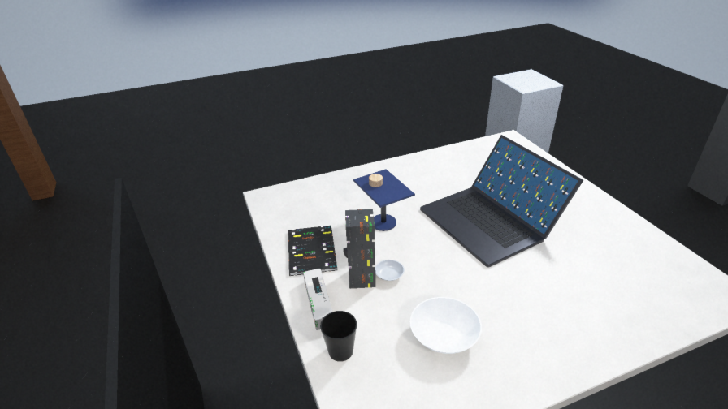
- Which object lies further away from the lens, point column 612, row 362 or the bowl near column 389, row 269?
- the bowl near column 389, row 269
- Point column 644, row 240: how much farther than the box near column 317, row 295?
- 0.19 meters
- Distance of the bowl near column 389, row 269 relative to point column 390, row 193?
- 0.22 meters
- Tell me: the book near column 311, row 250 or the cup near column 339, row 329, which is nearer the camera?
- the cup
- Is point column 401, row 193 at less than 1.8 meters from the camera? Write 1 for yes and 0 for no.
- 1
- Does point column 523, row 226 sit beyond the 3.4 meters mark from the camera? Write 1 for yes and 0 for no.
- 0
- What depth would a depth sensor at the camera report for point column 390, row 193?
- 1.37 meters
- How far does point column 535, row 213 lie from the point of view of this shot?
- 1.42 meters
